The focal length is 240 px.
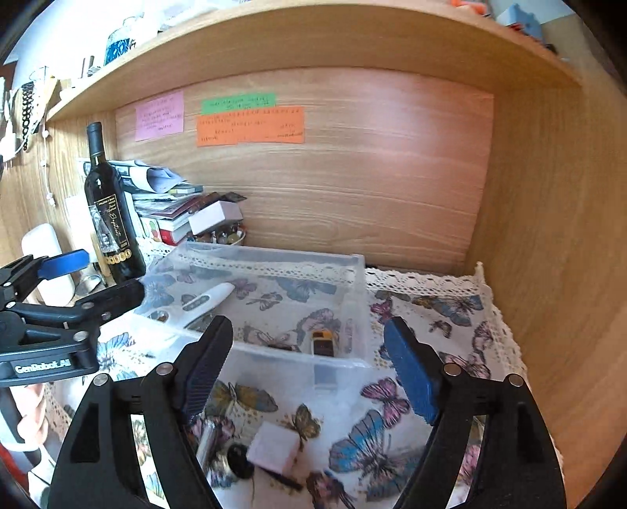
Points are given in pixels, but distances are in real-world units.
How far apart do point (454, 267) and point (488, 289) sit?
5.41 inches

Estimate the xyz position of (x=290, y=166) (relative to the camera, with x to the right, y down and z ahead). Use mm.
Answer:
(-29, -154, 377)

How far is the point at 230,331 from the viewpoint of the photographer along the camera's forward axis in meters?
0.10

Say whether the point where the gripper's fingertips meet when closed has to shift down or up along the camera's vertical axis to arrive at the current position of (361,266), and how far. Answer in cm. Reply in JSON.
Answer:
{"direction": "up", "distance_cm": 3.0}

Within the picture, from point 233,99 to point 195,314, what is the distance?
34.1 centimetres

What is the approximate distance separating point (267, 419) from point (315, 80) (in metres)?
0.43

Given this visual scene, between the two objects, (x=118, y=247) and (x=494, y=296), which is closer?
(x=494, y=296)

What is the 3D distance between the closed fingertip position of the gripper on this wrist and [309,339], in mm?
147

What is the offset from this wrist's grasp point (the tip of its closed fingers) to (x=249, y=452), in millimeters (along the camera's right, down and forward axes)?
(-42, 99, -2)

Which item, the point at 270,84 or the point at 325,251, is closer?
the point at 270,84

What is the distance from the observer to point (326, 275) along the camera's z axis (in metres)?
0.37

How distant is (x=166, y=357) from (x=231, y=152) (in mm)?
339

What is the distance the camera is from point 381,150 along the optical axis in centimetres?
33.5

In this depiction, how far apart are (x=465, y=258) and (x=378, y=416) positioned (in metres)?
0.33

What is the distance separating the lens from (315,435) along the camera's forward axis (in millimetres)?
168

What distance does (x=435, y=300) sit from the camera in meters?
0.32

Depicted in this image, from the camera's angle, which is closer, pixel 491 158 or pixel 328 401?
pixel 328 401

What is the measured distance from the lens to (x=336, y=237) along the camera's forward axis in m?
0.42

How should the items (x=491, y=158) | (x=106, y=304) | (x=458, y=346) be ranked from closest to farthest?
(x=106, y=304) < (x=458, y=346) < (x=491, y=158)

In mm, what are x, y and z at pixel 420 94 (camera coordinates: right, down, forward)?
(169, -247, 272)

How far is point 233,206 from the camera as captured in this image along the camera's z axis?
0.41 metres

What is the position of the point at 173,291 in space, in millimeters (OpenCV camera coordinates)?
(-201, 48, 324)

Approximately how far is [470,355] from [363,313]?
165 mm

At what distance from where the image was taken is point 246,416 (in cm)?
18.0

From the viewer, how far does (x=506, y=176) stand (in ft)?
0.79

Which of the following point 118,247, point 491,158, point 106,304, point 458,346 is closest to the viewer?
point 106,304

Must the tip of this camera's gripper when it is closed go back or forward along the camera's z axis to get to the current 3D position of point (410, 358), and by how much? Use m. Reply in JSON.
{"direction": "back", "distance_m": 0.046}
